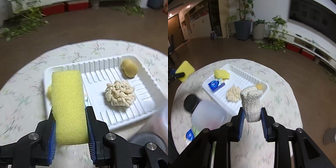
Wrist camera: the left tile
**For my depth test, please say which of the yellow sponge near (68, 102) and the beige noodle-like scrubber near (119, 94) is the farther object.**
beige noodle-like scrubber

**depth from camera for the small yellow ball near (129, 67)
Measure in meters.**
0.339

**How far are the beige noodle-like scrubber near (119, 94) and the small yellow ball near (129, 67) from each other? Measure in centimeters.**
10.2

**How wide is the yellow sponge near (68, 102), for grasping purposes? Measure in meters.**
0.026

